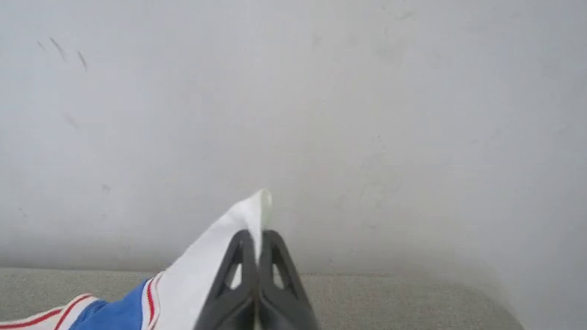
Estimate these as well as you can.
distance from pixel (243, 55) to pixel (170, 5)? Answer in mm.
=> Approximately 67 millimeters
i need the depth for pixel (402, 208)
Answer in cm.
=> Approximately 43.1 centimeters
